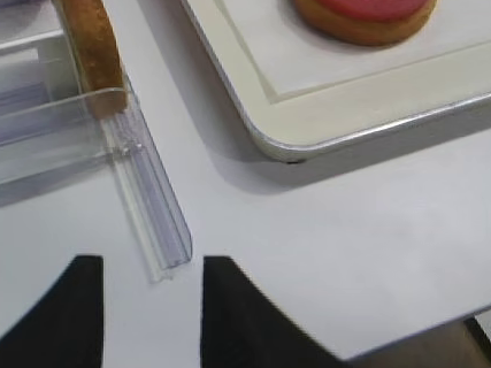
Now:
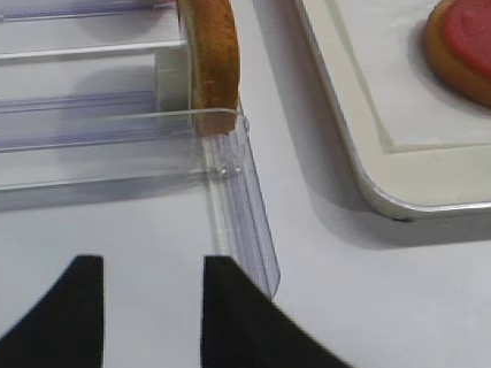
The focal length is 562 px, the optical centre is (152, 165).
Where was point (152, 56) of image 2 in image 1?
[34, 50]
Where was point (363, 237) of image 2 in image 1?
[264, 185]
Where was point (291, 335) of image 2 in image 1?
on the gripper
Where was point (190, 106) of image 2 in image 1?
[80, 91]
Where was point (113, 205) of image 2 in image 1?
[23, 203]
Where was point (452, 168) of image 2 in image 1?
[332, 106]
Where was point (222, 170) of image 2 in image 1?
[124, 149]
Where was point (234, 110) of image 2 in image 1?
[121, 88]
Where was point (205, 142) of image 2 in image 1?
[103, 124]
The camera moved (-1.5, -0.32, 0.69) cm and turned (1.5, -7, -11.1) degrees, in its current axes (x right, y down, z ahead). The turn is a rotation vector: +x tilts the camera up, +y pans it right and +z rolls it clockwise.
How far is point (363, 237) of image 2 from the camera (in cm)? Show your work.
Match in image 1: (264, 185)
Lens distortion: small
Corrected for the turn = (264, 185) rotated by (-1.5, 7, 11.1) degrees = (330, 229)
Disparity in x = 330 − 363 = -33 px
Pixels from centre = 330 − 152 = 178 px
Depth = (focal length × move right − pixels from centre × move ahead) / disparity = (562 × (-1.5) − 178 × 0.69) / (-33) = (-843 − 122.82) / (-33) = -965.82 / (-33) = 29.3 cm
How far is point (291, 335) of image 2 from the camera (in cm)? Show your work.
Match in image 1: it moves with the camera, so can't triangulate
Estimated depth ≈ 8.5 cm
